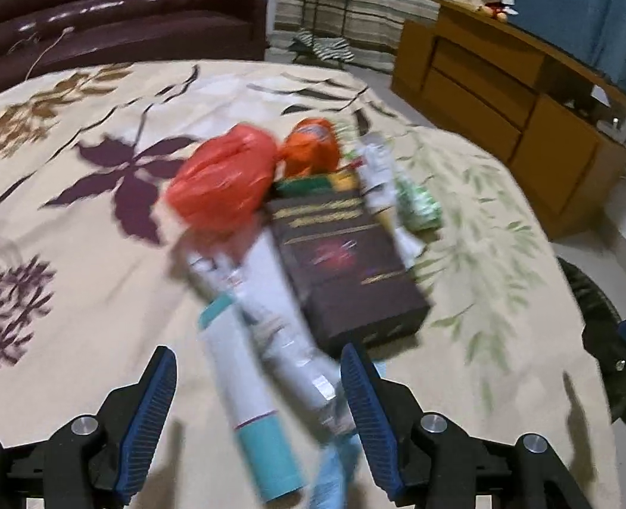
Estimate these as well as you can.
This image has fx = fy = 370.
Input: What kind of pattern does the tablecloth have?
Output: The tablecloth has a leaf and plant pattern in purple, brown and green on a cream background.
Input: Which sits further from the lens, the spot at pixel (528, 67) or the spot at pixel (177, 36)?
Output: spot at pixel (177, 36)
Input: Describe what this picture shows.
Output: A gripper reaches toward a cluster of items, including a dark box, a white and teal tube-like item and a red plastic bag, on a table with a patterned cloth, with a sofa and a wooden cabinet behind it.
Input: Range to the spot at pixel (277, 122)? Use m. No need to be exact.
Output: 0.3
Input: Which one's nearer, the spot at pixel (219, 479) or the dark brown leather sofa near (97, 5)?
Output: spot at pixel (219, 479)
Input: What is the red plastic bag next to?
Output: The red plastic bag is next to a crumpled orange packet and a dark box.
